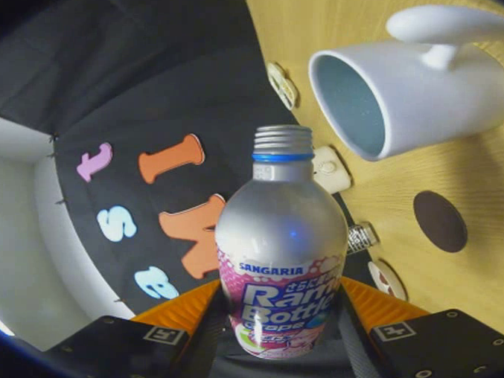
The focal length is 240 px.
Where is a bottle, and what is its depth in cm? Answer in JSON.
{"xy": [280, 227], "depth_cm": 9.4}
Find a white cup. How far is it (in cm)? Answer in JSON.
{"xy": [412, 94], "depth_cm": 7.9}
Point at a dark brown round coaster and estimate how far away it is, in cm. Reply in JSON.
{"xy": [435, 212], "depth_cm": 23.5}
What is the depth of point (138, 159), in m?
0.89
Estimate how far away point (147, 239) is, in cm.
92.3
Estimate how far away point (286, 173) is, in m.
0.10
